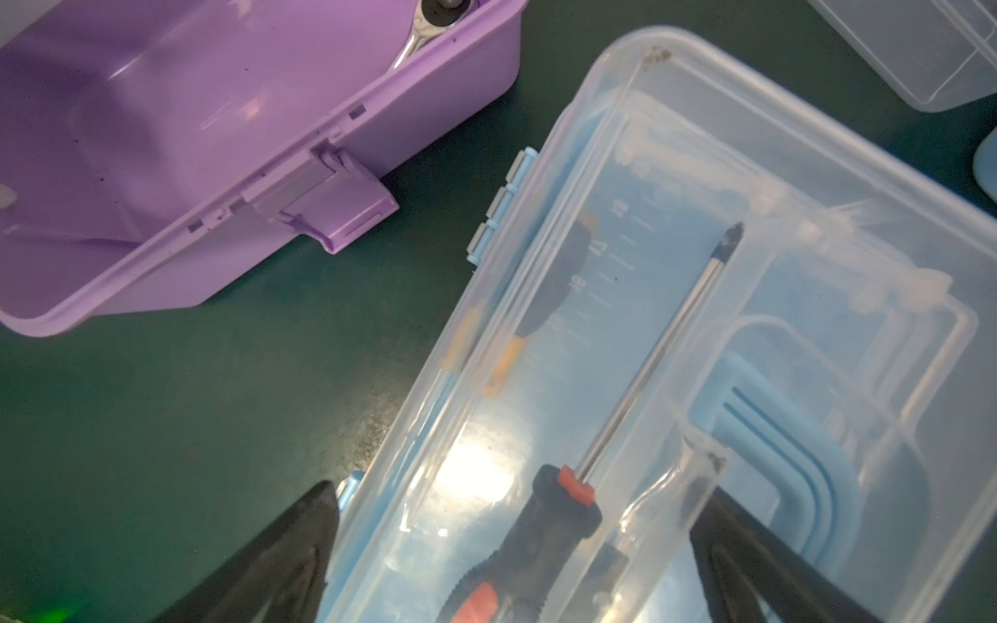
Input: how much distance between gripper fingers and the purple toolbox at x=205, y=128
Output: about 27.8 cm
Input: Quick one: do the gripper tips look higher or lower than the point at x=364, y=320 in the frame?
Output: lower
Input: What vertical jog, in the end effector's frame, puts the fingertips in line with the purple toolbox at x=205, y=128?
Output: up by 8.4 cm
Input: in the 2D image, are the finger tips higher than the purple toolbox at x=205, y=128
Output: no
